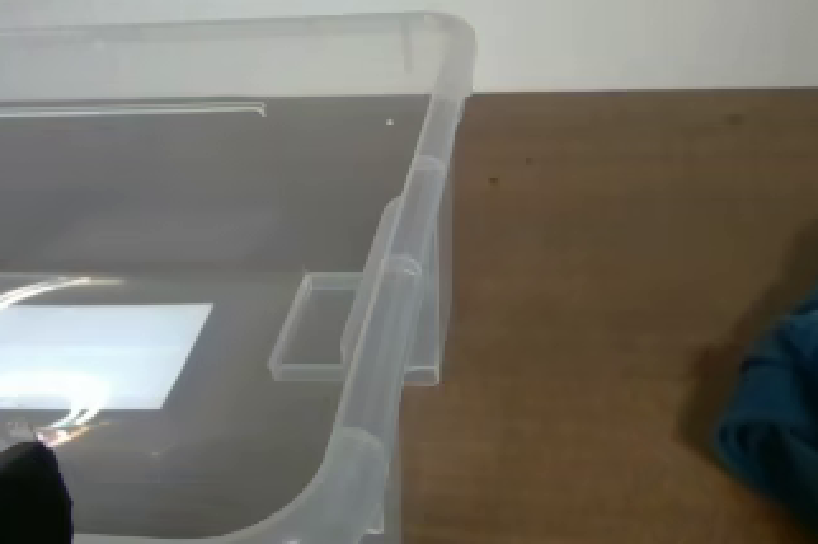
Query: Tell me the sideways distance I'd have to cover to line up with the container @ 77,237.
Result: 19.4 cm left to line up with the container @ 77,237.
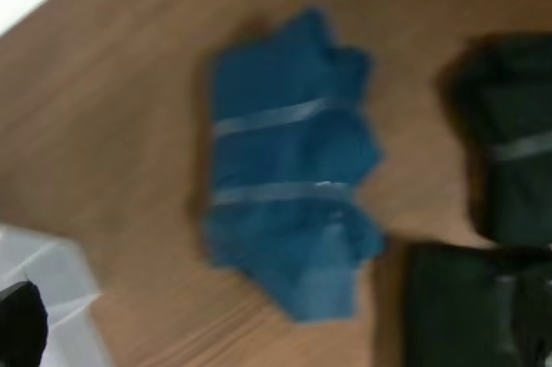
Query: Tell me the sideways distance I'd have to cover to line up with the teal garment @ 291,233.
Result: 2.4 cm right to line up with the teal garment @ 291,233.
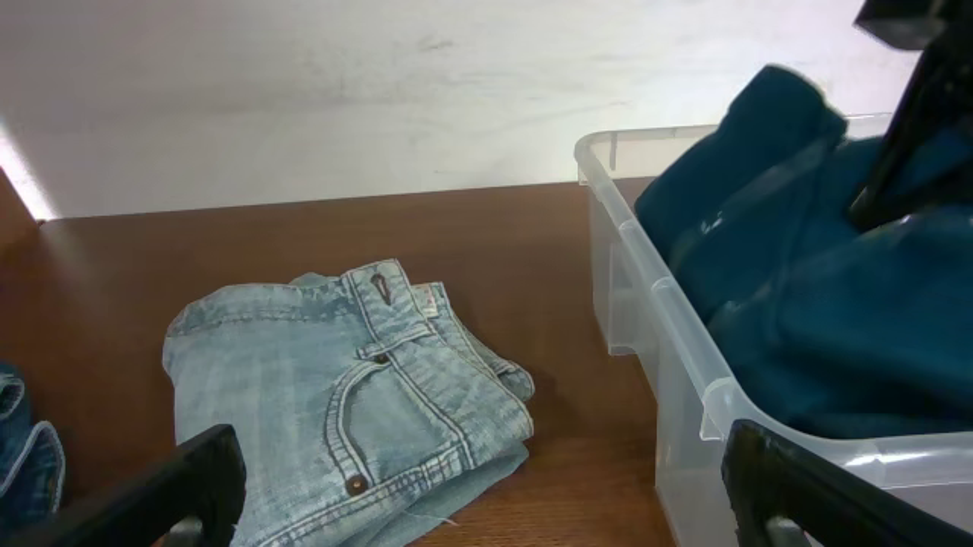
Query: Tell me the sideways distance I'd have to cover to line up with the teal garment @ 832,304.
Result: 14.8 cm right to line up with the teal garment @ 832,304.
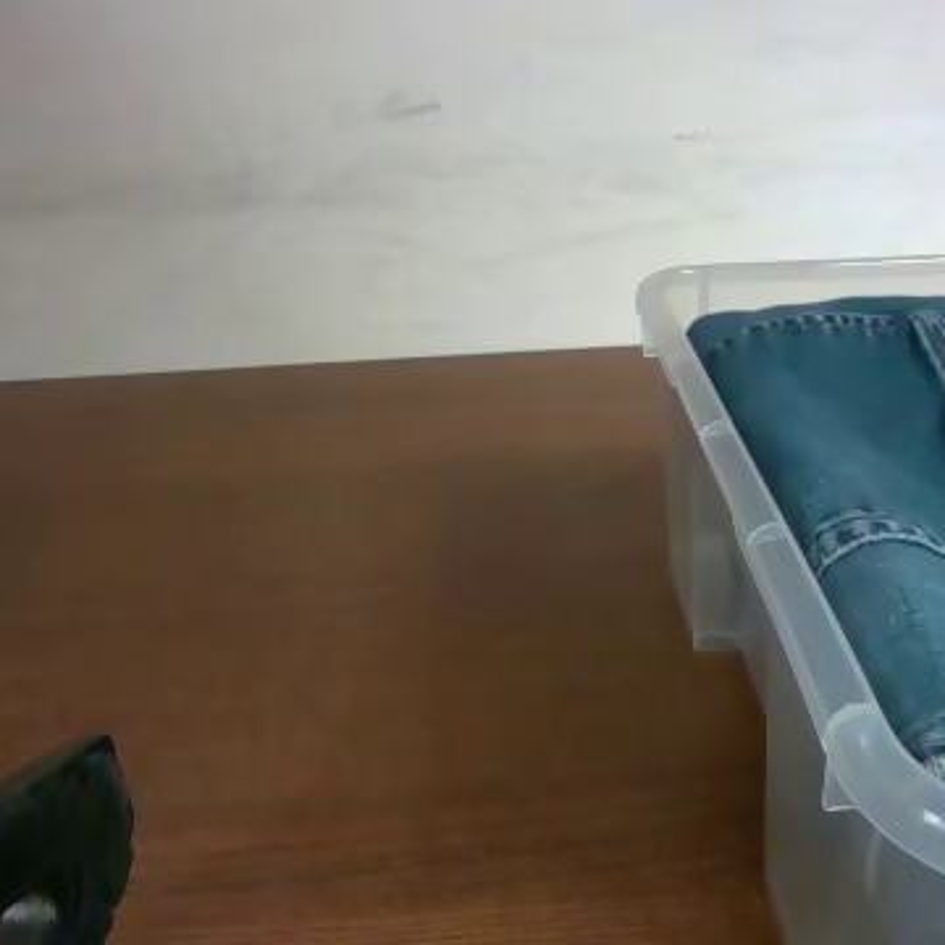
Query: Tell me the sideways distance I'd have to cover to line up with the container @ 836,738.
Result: 5.2 cm right to line up with the container @ 836,738.
